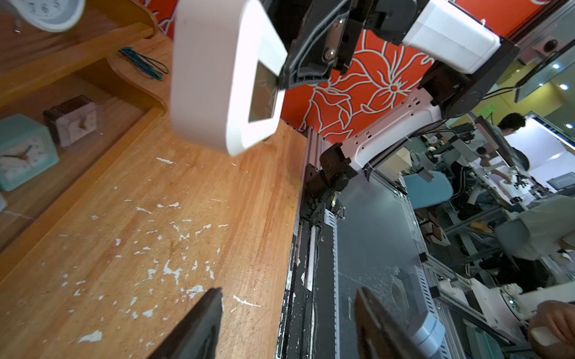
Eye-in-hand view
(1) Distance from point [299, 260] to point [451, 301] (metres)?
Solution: 0.552 metres.
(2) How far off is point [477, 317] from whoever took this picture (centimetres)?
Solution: 68.5 centimetres.
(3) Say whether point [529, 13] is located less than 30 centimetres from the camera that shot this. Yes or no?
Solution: No.
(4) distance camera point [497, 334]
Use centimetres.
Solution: 70.2 centimetres.
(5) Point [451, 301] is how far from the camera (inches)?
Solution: 25.8 inches.
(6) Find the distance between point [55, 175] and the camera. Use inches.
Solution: 11.3 inches.
